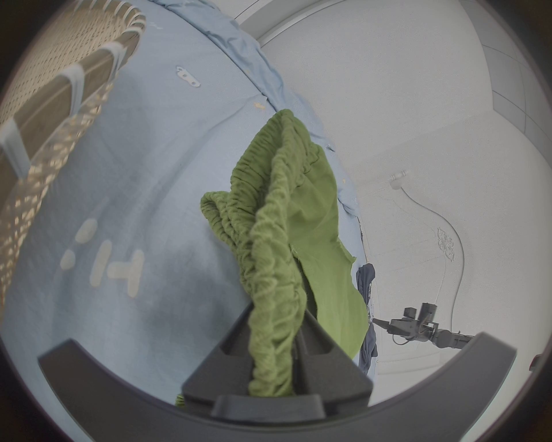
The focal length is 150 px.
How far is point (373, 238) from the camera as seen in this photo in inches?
38.00

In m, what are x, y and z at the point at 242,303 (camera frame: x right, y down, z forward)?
(-0.030, 0.074, 0.121)

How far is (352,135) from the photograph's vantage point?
52.22 inches

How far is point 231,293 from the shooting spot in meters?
0.116

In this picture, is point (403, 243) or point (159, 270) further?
point (403, 243)

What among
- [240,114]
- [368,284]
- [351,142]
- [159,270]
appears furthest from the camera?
[351,142]

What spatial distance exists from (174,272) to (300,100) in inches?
29.33

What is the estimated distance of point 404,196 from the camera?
930mm

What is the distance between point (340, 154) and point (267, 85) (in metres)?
1.406

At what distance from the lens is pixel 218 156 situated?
0.507ft

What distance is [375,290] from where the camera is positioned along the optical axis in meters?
0.775

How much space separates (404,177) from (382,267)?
31.68 inches

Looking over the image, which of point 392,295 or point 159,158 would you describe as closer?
point 159,158

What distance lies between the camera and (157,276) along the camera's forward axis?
7.6 cm

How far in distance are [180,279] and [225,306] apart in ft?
0.140

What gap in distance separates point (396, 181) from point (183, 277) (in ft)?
4.920

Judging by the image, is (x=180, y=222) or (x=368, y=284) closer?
(x=180, y=222)

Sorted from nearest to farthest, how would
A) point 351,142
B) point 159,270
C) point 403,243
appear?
point 159,270 < point 403,243 < point 351,142

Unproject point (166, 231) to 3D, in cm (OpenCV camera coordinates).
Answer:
(-7.7, 0.7, 9.0)

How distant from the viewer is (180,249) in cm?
9.6

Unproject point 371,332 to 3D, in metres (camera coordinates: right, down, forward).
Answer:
(0.418, 0.485, 0.483)

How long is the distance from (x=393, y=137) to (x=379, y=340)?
73.00 inches

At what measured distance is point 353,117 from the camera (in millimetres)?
1180
